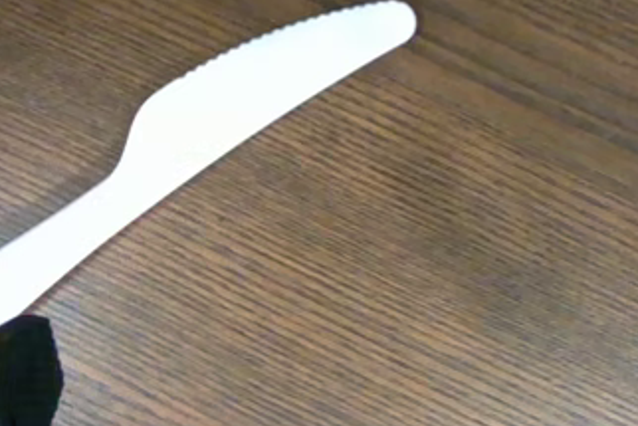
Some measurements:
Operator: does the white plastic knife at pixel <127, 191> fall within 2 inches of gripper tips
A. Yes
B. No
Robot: B
